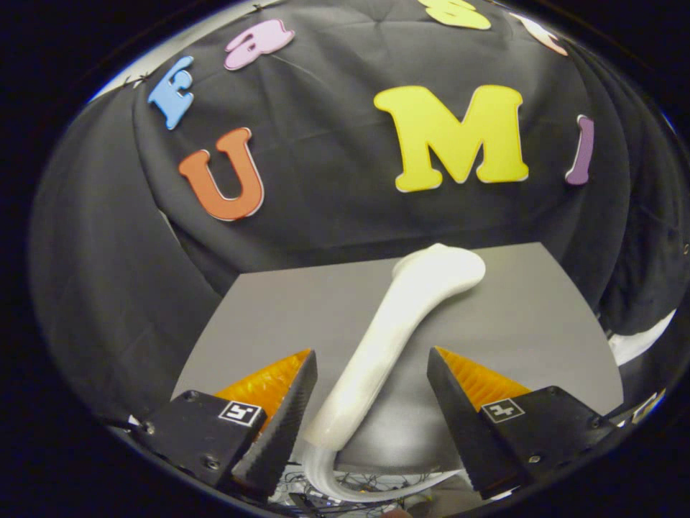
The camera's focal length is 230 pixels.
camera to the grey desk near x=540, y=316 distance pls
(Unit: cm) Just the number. 17.3
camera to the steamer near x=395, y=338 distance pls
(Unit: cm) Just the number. 15.7
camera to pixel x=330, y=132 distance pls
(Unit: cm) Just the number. 49.8
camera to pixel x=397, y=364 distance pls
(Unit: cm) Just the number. 18.3
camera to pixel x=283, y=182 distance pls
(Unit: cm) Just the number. 61.2
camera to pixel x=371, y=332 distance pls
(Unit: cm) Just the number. 16.4
